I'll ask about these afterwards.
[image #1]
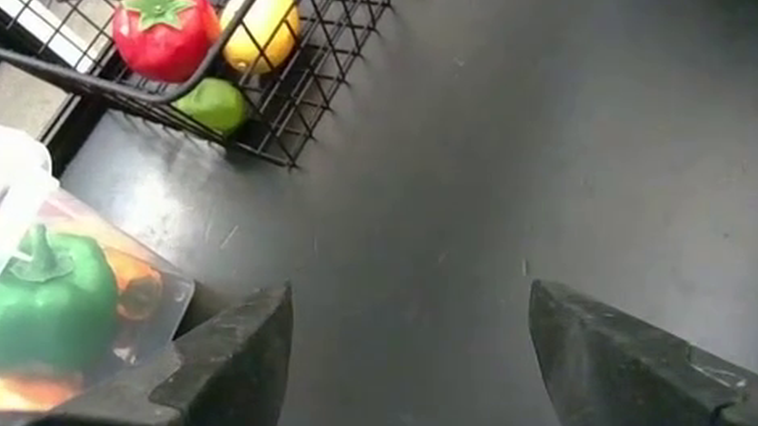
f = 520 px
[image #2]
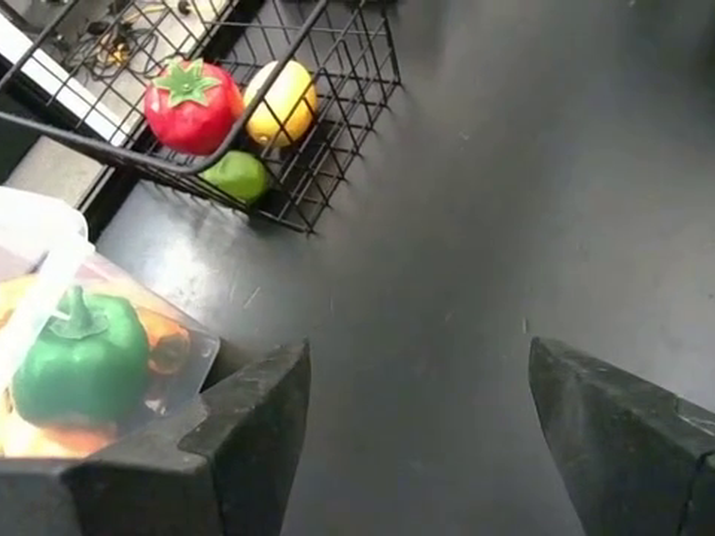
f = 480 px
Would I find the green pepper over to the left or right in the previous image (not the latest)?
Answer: left
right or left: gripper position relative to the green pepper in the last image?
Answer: right
